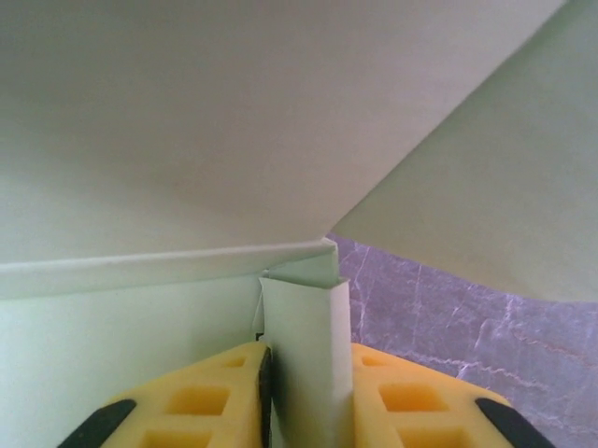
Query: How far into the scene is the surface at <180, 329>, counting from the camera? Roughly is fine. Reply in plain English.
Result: The surface at <180, 329> has a depth from the camera of 9 cm.
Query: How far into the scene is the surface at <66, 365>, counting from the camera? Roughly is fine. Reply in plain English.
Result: The surface at <66, 365> has a depth from the camera of 8 cm.
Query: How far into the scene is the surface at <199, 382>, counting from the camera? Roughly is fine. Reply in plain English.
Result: The surface at <199, 382> has a depth from the camera of 7 cm.
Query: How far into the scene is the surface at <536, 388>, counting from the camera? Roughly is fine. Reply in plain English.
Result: The surface at <536, 388> has a depth from the camera of 16 cm.
